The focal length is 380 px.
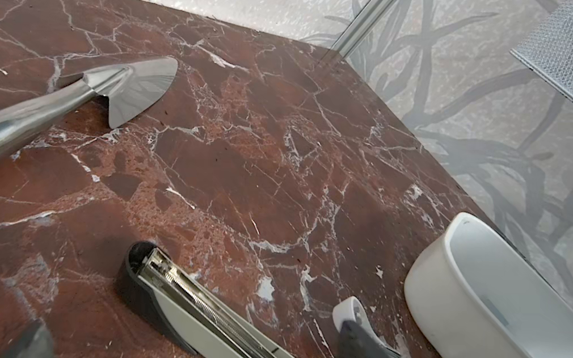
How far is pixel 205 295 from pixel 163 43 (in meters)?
0.300

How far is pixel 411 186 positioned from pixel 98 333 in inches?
20.00

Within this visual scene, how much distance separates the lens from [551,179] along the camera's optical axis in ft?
2.527

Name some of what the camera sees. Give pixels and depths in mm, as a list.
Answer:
- stapler (216, 329): 223 mm

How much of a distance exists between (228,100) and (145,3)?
17.3 centimetres

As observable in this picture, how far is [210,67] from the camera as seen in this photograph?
457 mm

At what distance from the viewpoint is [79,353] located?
0.620 ft

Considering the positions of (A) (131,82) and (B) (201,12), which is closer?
(A) (131,82)

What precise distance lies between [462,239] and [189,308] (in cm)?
35.4

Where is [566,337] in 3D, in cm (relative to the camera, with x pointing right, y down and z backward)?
(26.8, 14.2, -48.9)

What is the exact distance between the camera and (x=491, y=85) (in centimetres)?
79.7

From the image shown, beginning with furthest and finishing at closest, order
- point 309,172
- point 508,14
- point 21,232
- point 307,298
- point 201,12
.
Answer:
point 508,14 → point 201,12 → point 309,172 → point 307,298 → point 21,232

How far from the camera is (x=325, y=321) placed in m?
0.330

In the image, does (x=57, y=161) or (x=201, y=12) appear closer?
(x=57, y=161)

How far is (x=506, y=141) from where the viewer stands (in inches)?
31.28

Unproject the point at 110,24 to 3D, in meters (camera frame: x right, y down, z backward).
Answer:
(-0.192, -0.158, -0.373)

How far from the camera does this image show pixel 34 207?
210 mm

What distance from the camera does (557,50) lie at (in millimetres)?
671
